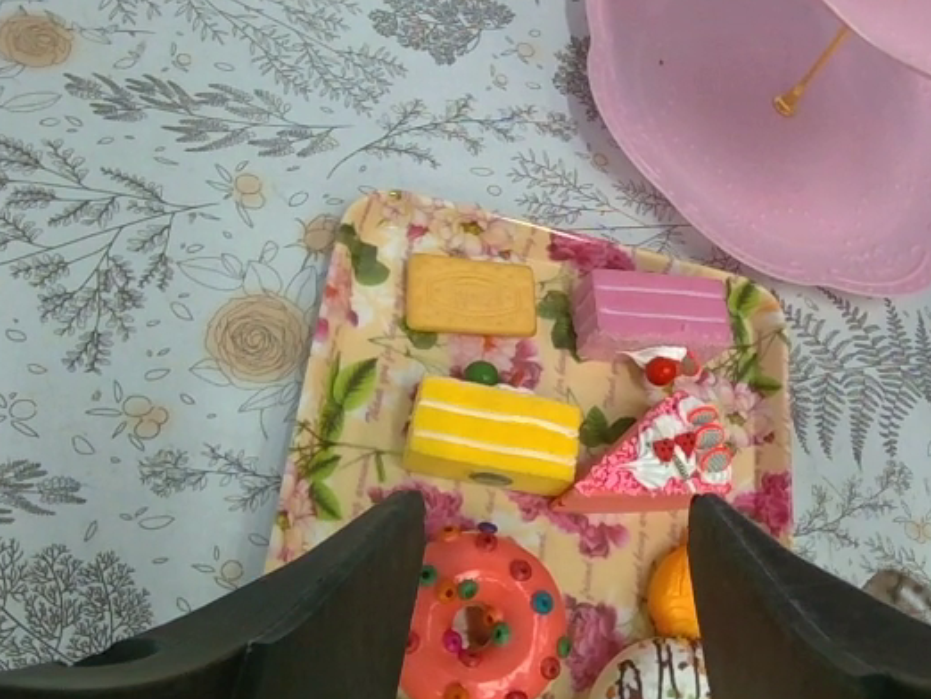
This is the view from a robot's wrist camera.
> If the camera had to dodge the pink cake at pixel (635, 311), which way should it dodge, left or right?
left
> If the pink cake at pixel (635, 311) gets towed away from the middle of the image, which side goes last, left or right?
left
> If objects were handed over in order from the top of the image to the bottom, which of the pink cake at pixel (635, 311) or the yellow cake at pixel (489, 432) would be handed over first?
the pink cake
